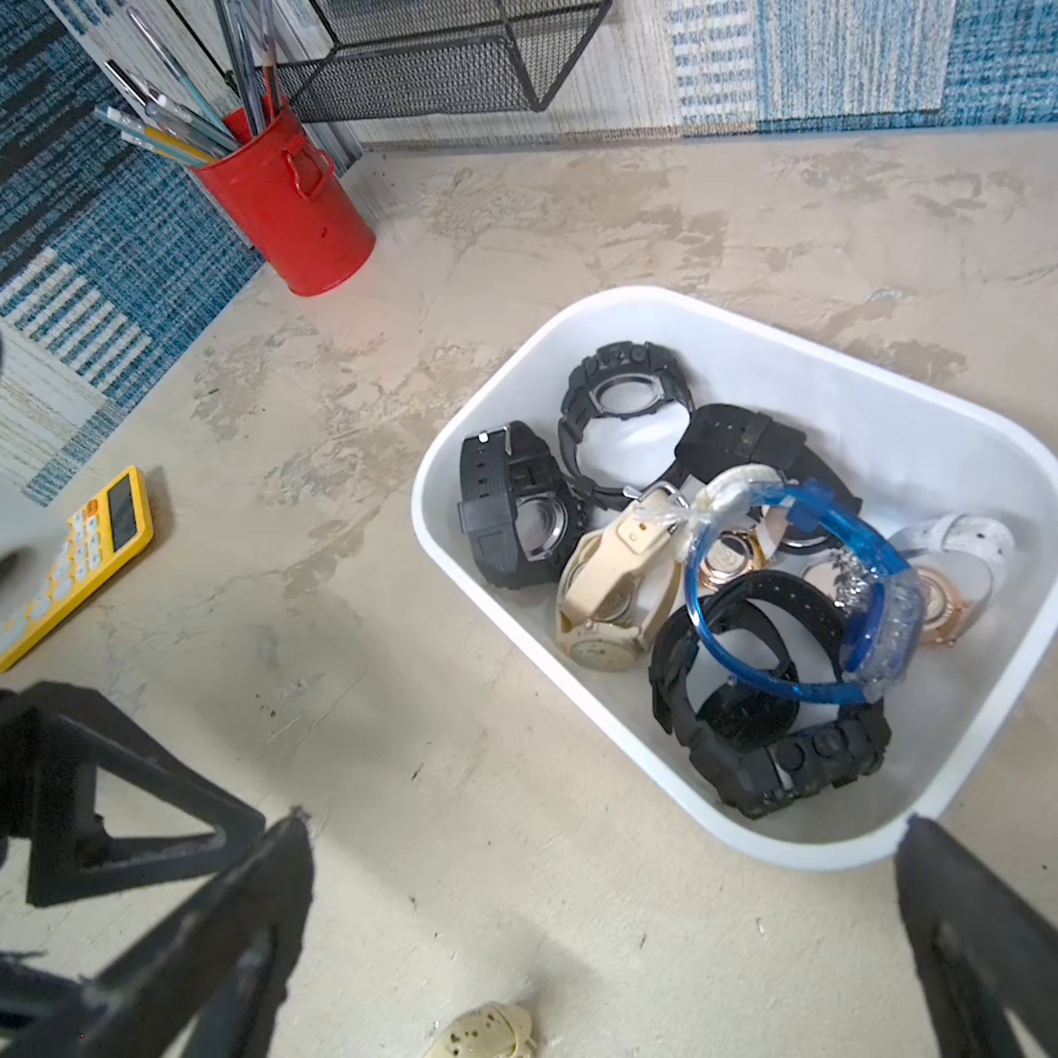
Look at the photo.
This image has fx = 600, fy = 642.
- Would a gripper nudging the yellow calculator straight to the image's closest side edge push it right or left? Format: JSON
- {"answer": "left"}
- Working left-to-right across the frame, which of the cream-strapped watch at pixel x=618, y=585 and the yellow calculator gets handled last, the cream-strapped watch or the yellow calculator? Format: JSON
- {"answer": "the cream-strapped watch"}
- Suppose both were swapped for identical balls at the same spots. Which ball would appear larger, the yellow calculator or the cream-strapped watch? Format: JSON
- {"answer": "the cream-strapped watch"}
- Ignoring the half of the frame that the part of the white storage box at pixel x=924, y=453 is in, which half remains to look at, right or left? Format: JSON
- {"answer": "left"}
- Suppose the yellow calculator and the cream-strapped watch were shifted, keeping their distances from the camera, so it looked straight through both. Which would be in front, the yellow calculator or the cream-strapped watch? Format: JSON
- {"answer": "the cream-strapped watch"}
